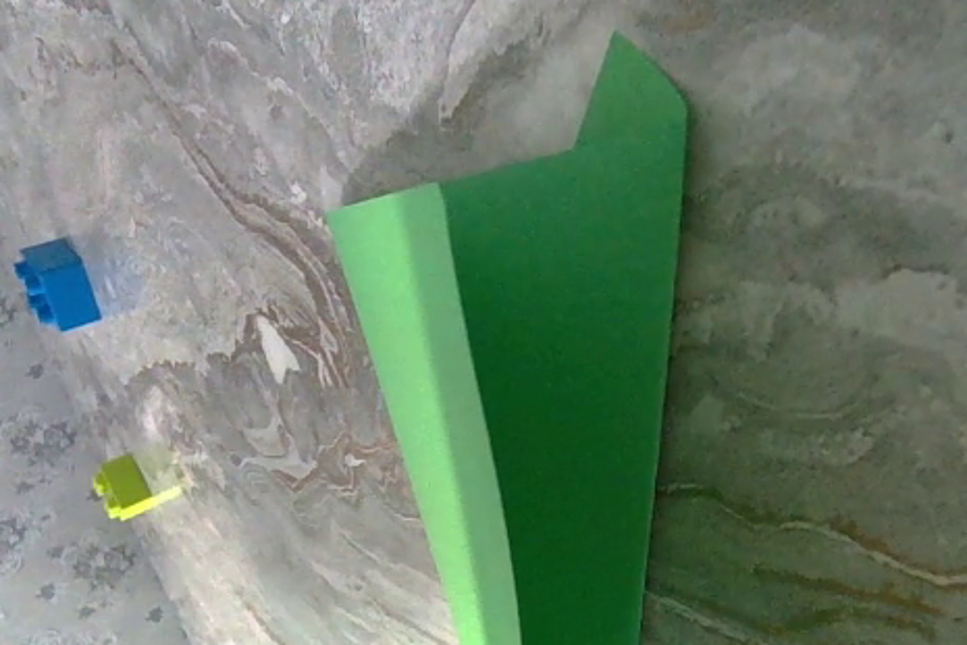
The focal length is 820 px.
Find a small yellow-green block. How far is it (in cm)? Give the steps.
Pixel: (123, 489)
Endpoints: (122, 456), (149, 510)
Size in the image = √((149 − 122)² + (510 − 456)²) = 60 px
Physical size ≈ 3.7 cm
Distance = focal length × physical size ÷ size in the image = 820 × 3.7 ÷ 60 = 50.6 cm
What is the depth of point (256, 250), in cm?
18.9
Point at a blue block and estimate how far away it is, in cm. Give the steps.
Pixel: (63, 302)
Endpoints: (39, 245), (73, 328)
Size in the image = √((73 − 39)² + (328 − 245)²) = 90 px
Physical size ≈ 4.1 cm
Distance = focal length × physical size ÷ size in the image = 820 × 4.1 ÷ 90 = 37.4 cm
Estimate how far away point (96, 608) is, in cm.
66.5
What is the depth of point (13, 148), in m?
0.397
